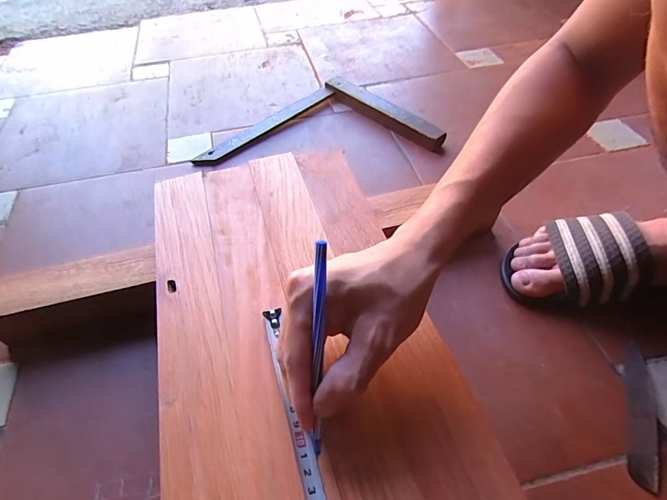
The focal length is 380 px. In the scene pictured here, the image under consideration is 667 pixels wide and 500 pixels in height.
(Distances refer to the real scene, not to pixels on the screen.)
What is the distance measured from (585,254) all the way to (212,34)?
3.009 feet

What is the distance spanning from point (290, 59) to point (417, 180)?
0.442 meters

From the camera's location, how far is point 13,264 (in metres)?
0.496

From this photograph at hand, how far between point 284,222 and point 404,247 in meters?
0.167

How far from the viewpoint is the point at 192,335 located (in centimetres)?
30.7

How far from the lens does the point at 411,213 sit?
0.469 meters

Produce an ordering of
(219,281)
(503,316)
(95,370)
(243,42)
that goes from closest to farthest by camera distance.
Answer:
(219,281) → (95,370) → (503,316) → (243,42)

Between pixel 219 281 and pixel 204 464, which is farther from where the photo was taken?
pixel 219 281

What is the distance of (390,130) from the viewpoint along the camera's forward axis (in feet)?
2.165

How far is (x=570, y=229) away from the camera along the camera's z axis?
0.460 meters

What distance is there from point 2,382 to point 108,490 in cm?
17.7

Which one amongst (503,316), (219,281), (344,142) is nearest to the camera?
(219,281)

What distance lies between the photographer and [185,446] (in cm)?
25.4

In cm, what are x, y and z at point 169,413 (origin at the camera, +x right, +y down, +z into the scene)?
(-11.7, 11.6, 26.9)

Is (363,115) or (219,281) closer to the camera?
(219,281)

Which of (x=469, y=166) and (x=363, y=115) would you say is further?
(x=363, y=115)

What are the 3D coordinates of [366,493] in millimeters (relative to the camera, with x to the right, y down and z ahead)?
(20, 151, 241)

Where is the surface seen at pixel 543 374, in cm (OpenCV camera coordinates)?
(21.1, 12.5, 40.2)

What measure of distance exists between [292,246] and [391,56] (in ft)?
2.105

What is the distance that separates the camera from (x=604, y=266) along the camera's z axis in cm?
41.5

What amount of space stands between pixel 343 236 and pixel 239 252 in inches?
4.00

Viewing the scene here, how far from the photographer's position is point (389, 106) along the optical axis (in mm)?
664

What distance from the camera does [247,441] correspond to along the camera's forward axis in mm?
256
